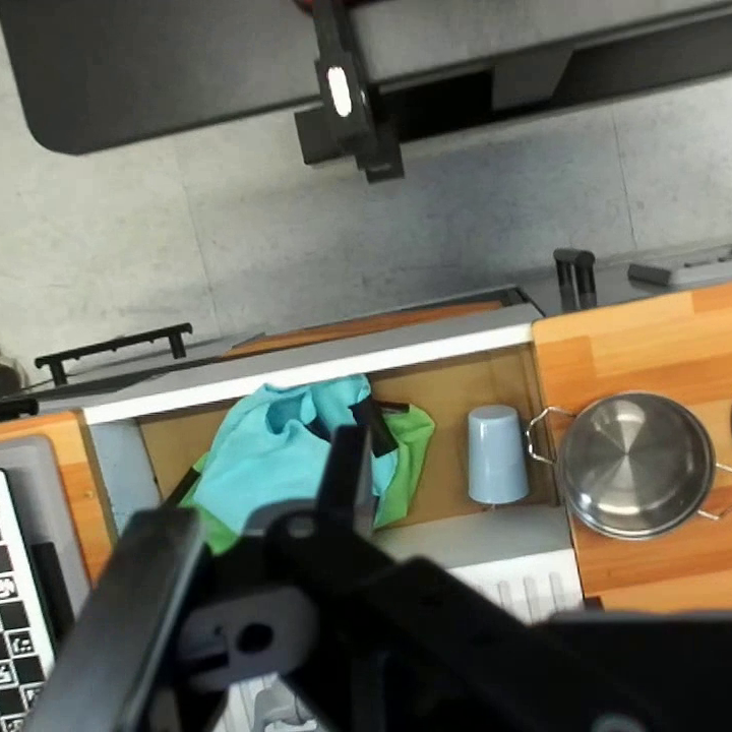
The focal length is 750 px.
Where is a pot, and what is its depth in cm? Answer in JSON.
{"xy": [637, 466], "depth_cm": 49.3}
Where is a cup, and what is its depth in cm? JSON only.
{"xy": [497, 469], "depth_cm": 56.4}
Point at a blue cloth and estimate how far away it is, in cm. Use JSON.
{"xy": [267, 455], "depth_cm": 57.7}
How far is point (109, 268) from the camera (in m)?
1.13
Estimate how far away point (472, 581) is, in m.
0.52
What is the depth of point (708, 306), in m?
0.47
